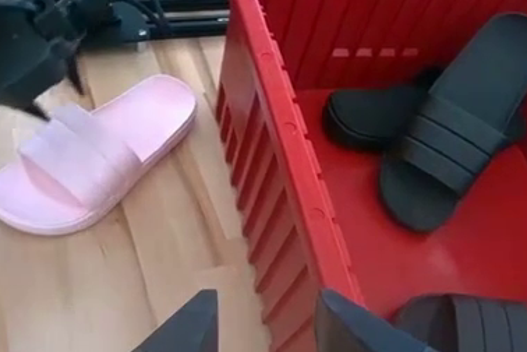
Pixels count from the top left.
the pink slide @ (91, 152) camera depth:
433 mm
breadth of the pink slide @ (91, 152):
108 mm
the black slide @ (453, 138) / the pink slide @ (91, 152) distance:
363 mm
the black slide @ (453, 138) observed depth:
461 mm
